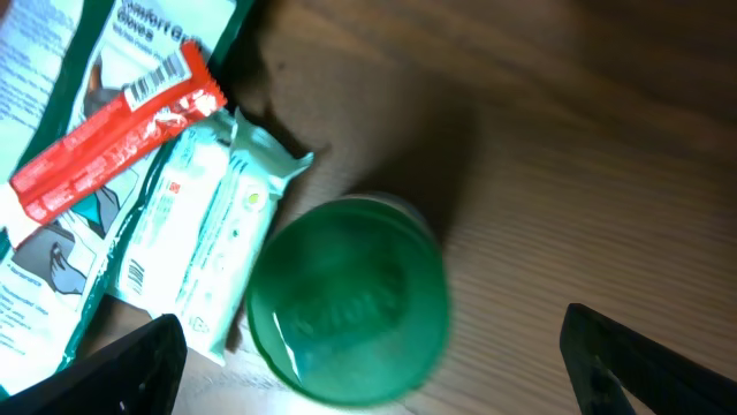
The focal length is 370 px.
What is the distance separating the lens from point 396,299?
4.48 inches

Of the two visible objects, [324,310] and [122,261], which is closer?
[324,310]

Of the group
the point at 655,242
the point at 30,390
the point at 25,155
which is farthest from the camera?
the point at 25,155

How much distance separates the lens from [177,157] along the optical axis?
0.18m

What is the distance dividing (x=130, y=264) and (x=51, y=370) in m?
0.08

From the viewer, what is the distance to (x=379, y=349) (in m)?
0.12

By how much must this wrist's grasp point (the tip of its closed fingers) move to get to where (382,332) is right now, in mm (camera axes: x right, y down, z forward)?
(6, 4, 20)

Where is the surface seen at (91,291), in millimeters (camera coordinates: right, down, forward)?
(-142, 44, 193)

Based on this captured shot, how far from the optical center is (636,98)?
176mm

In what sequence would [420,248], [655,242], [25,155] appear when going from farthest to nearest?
[25,155]
[655,242]
[420,248]

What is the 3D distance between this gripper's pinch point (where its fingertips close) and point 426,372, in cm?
3.3

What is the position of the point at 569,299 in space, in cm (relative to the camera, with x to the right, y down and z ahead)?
(10.3, 4.7, 18.8)

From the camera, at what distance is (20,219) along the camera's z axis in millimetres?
190

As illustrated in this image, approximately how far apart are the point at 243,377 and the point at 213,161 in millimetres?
126

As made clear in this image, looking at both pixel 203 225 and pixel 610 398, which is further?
pixel 203 225

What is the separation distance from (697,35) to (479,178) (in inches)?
4.58

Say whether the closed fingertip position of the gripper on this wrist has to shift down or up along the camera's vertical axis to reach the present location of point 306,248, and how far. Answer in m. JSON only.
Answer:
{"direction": "up", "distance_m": 0.022}

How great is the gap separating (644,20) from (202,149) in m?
0.22

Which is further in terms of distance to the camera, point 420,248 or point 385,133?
point 385,133

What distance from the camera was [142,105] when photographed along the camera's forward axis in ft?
0.55

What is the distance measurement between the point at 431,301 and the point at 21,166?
23.2cm

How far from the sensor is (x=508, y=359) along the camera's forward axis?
19.4cm

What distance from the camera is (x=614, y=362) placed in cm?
7.6

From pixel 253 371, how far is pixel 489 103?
0.20m

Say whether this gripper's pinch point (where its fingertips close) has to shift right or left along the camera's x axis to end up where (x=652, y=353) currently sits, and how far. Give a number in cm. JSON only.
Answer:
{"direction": "right", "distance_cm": 5.3}

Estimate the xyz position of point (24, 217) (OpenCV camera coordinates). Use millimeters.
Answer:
(-174, 6, 189)

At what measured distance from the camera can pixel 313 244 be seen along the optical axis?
117 mm
